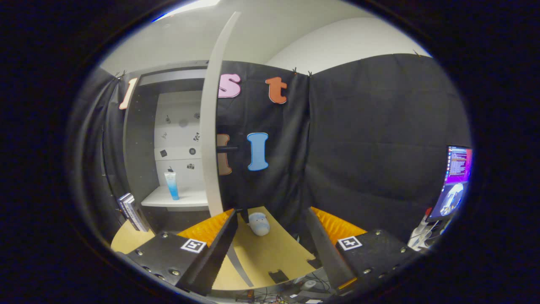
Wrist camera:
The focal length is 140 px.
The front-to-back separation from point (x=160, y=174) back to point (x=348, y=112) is 8 inches.
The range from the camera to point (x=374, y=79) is 22 inches.
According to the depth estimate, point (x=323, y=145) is 40 inches from the camera.
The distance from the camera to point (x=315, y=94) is 40 inches.
